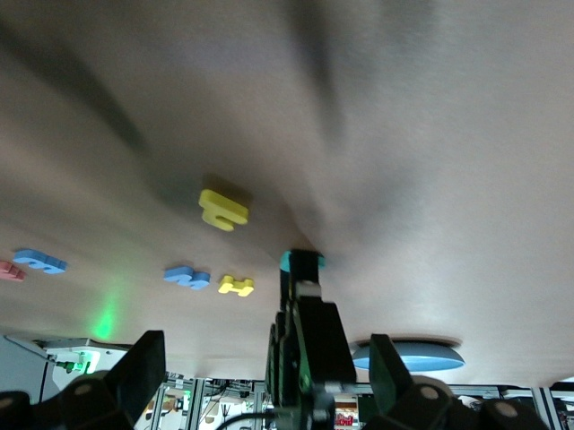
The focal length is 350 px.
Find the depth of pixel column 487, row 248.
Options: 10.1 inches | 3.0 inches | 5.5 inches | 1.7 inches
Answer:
10.1 inches
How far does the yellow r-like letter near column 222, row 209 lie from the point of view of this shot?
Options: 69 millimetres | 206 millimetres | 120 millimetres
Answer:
206 millimetres
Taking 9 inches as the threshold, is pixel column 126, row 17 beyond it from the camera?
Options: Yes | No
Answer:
No
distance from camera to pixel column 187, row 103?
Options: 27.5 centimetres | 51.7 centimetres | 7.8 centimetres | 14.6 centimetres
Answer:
14.6 centimetres
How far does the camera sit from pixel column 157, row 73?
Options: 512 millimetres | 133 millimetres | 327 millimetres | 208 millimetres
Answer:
133 millimetres
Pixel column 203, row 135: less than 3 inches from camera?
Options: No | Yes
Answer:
No
